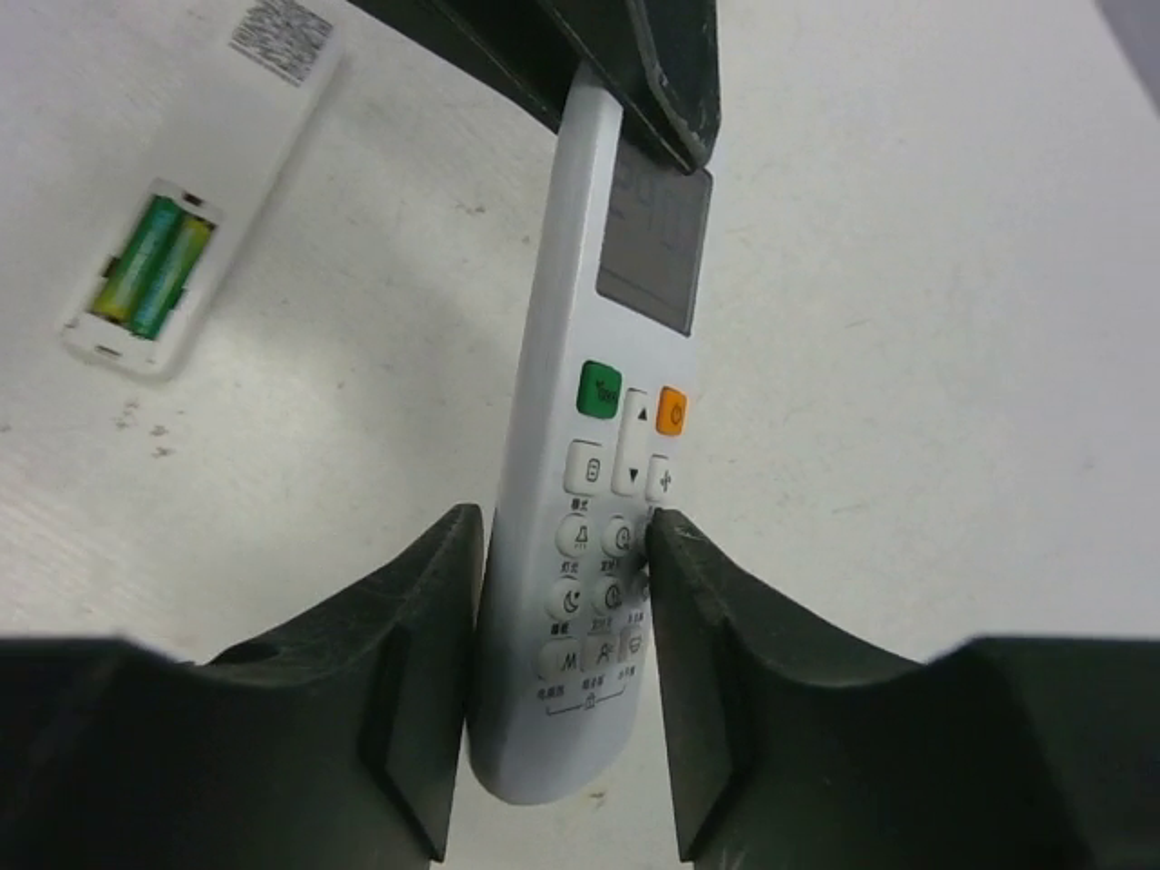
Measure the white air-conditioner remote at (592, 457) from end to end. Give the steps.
Real size ~ 12.2 cm
Edge pixels: (536, 801), (642, 155)
Size in the image = sqrt((642 - 536)**2 + (801 - 155)**2) = 655 px
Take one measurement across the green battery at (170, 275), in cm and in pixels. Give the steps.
Real size ~ 4.4 cm
Edge pixels: (138, 336), (201, 219)
Size in the image = sqrt((201 - 138)**2 + (336 - 219)**2) = 133 px
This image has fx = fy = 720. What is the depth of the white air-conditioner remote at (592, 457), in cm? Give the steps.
Depth = focal length * real size / size in the image = 720 * 12.2 / 655 = 13.4 cm
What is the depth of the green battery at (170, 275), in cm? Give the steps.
Depth = focal length * real size / size in the image = 720 * 4.4 / 133 = 23.8 cm
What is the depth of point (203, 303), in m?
0.249
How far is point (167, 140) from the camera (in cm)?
24.1
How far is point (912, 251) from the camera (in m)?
0.406
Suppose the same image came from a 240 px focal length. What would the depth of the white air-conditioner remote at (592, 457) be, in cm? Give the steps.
Depth = focal length * real size / size in the image = 240 * 12.2 / 655 = 4.5 cm
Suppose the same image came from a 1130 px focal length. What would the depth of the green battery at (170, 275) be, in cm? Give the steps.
Depth = focal length * real size / size in the image = 1130 * 4.4 / 133 = 37.4 cm
